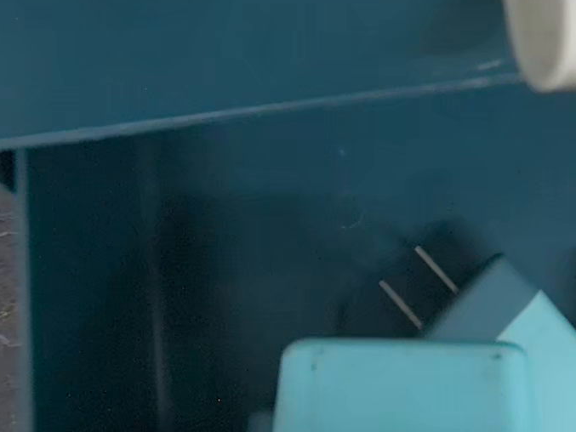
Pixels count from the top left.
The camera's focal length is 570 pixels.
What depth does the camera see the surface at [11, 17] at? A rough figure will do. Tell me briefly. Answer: 3 inches, roughly.
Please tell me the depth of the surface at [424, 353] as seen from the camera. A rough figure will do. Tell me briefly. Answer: The camera is 3 inches from the surface at [424, 353].
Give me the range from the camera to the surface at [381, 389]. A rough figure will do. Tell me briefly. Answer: I'd say 3 inches.
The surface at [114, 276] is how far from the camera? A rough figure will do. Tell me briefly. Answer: About 6 inches.
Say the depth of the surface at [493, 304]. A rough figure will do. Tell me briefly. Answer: It's roughly 5 inches from the lens.
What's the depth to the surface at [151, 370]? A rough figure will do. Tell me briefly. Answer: Its depth is about 6 inches.
